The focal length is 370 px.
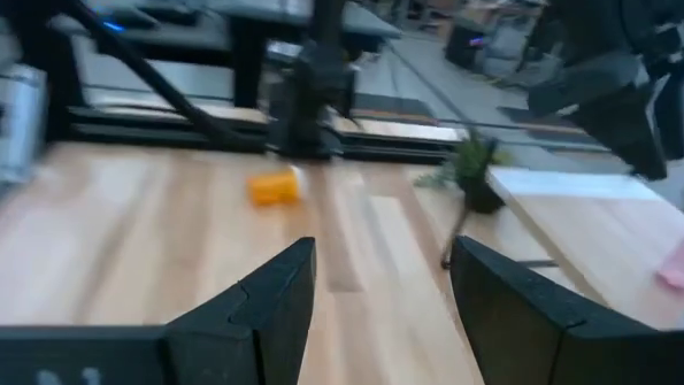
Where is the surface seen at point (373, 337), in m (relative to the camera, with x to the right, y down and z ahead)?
(0.031, 0.141, 0.365)

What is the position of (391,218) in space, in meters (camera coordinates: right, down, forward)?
(0.071, 0.037, 0.530)

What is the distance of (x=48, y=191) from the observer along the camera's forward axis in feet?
1.52

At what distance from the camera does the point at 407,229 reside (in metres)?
0.52

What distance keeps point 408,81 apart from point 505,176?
3775 millimetres

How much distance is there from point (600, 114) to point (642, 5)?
7.9 cm

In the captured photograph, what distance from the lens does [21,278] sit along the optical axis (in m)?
0.36

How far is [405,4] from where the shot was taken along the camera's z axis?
5.22 metres

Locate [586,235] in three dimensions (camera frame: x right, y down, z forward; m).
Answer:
(0.205, 0.036, 0.306)

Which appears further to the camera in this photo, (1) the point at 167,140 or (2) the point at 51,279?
(1) the point at 167,140

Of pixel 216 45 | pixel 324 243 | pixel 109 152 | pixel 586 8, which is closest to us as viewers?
pixel 586 8

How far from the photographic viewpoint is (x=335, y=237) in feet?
1.57

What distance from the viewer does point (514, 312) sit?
7.1cm

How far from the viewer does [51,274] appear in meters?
0.37

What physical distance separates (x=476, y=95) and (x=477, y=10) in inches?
63.00

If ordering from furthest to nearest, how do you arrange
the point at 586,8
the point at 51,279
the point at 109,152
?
the point at 109,152 > the point at 51,279 > the point at 586,8

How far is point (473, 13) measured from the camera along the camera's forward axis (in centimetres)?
477.3

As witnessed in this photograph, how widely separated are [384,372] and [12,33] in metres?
0.59

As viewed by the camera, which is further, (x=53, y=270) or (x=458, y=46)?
(x=458, y=46)

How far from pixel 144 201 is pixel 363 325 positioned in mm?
316

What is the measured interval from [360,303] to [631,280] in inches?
9.36

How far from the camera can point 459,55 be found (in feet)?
15.54
